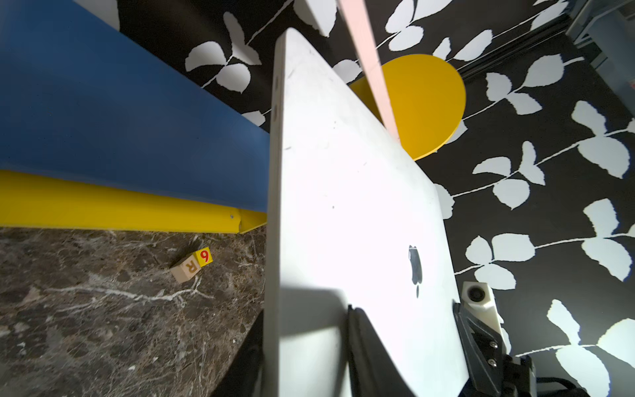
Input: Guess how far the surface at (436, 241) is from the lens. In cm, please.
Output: 23.8 cm
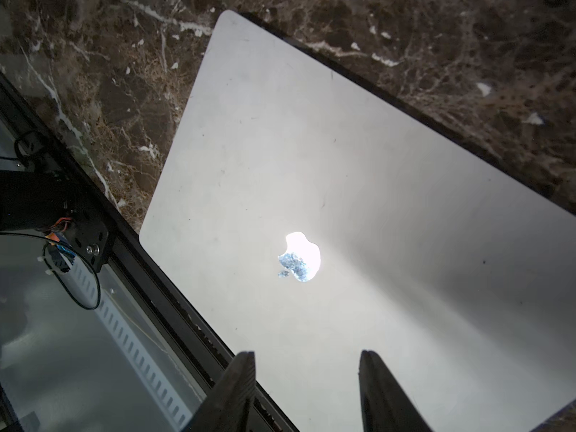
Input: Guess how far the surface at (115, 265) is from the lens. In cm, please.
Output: 30.0 cm
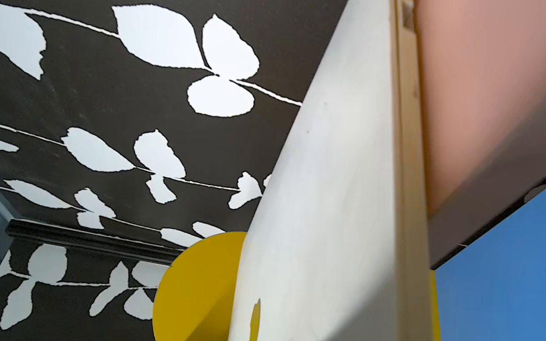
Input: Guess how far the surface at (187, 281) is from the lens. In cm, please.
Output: 45.9 cm
